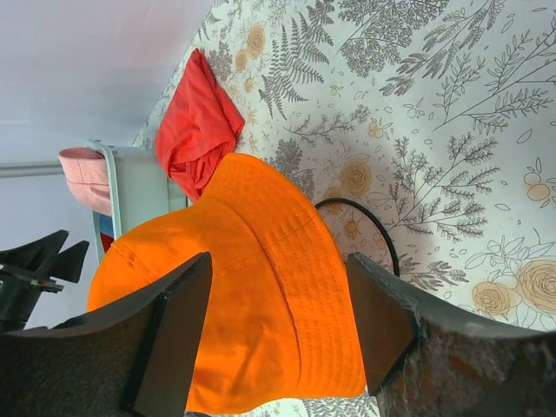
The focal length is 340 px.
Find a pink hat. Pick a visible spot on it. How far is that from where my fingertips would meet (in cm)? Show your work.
Where the fingertips would meet: pixel (279, 255), depth ~ 14.9 cm
Pink hat: pixel (83, 165), depth ~ 55.2 cm
Forward = object depth - fingertip depth = 55.2 - 14.9 = 40.3 cm
Right of the fingertips ~ -32.2 cm
Down from the fingertips ~ -9.5 cm
Straight-line distance = sqrt(forward**2 + right**2 + down**2) = sqrt(40.3**2 + (-32.2)**2 + (-9.5)**2) = 52.5 cm
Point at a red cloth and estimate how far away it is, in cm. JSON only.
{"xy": [201, 125], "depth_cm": 50.9}
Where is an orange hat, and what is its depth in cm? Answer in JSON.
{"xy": [279, 339], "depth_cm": 23.3}
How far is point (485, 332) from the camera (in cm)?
5.9
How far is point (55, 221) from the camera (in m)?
0.866
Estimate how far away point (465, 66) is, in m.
0.253
